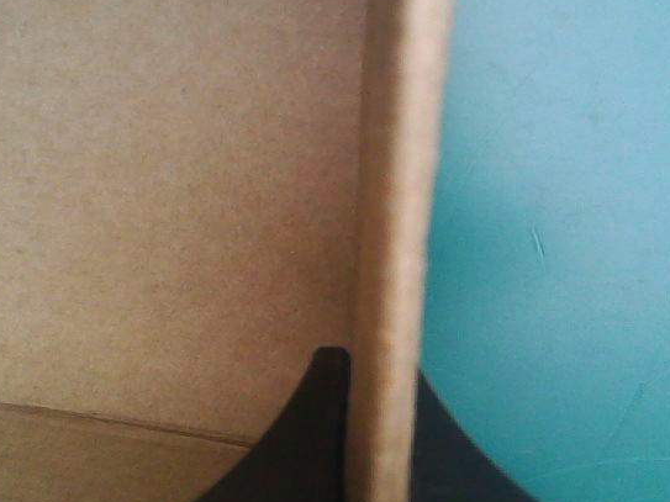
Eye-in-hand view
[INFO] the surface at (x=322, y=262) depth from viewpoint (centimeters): 16.6
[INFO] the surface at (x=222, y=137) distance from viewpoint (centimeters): 16.2
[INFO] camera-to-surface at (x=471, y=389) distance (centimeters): 17.8
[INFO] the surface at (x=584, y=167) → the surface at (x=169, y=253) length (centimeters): 11.4
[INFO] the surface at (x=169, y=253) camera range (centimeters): 17.0
